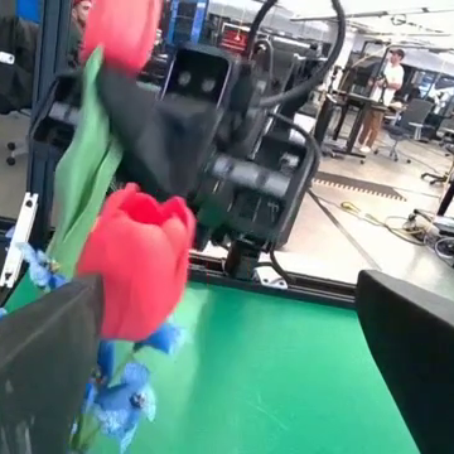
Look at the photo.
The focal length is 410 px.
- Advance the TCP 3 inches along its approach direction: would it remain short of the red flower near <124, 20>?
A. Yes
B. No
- A
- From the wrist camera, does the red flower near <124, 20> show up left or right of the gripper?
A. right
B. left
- B
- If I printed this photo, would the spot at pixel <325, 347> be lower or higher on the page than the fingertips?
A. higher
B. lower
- B
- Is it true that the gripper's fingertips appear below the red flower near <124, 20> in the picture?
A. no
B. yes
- B
